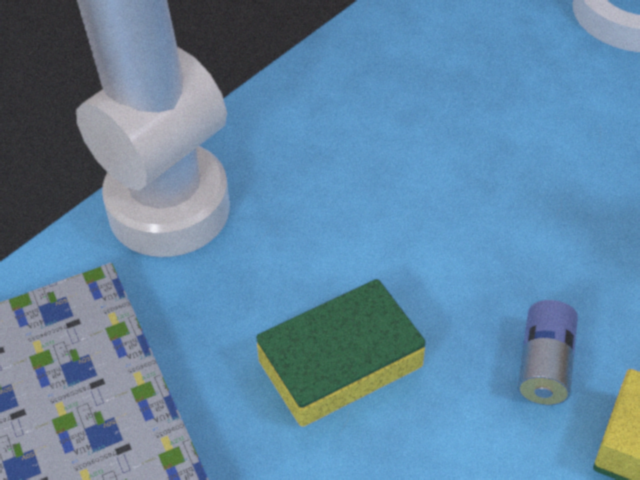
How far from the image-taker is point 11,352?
0.71 metres

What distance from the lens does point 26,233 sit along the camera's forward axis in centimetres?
180.1

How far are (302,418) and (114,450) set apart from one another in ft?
0.39

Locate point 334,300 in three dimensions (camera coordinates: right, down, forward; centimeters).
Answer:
(1.0, 4.0, 72.3)

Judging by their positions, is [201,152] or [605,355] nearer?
[605,355]

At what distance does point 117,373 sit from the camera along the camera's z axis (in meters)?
0.69

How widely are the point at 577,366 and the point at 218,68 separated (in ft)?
4.71

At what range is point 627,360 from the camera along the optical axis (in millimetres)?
725

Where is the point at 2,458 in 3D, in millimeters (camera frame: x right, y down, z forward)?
(-191, 132, 658)

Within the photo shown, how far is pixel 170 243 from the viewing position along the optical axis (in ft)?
2.53

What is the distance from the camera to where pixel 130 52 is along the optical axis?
0.67m

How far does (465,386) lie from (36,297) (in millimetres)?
292

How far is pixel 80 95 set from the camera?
2.01 metres

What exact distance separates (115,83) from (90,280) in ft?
0.46

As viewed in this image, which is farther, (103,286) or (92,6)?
(103,286)

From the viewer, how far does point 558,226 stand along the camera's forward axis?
799 millimetres

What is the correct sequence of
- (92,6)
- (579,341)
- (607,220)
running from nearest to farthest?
(92,6)
(579,341)
(607,220)
